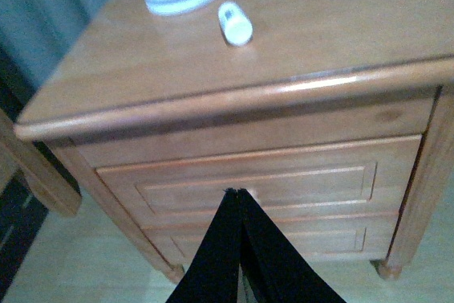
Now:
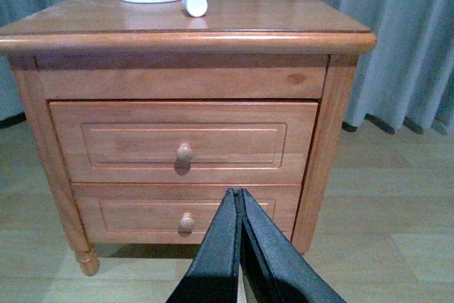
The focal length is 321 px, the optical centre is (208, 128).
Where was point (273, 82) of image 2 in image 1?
[354, 123]
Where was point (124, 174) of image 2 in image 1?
[190, 218]
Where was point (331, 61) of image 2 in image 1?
[443, 91]
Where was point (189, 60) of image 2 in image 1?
[240, 117]
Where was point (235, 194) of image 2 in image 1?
on the gripper
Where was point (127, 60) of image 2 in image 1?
[166, 127]
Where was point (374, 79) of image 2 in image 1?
out of view
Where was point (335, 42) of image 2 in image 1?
[452, 74]
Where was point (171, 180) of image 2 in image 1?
hidden
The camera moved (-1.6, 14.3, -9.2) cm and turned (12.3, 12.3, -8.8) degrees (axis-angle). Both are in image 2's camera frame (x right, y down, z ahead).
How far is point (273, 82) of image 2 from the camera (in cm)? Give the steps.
Same point in image 1: (354, 123)
Lens distortion: small
Without the rotation = (354, 123) rotated by (-12.3, -12.3, 8.8) degrees = (274, 207)
Shift in y = 207 - 82 = 125 px
Pixels from centre = 207 - 128 = 79 px
Depth = (focal length × move down - pixels from centre × move ahead) / shift = (321 × 14.3 - 79 × (-9.2)) / 125 = (4590.3 - (-726.8)) / 125 = 5317.1 / 125 = 42.5 cm
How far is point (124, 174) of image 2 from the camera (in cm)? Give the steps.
Same point in image 1: (190, 218)
Lens distortion: small
Without the rotation = (190, 218) rotated by (-12.3, -12.3, 8.8) degrees = (92, 294)
Shift in y = 294 - 174 = 120 px
Pixels from centre = 294 - 128 = 166 px
Depth = (focal length × move down - pixels from centre × move ahead) / shift = (321 × 14.3 - 166 × (-9.2)) / 120 = (4590.3 - (-1527.2)) / 120 = 6117.5 / 120 = 51.0 cm
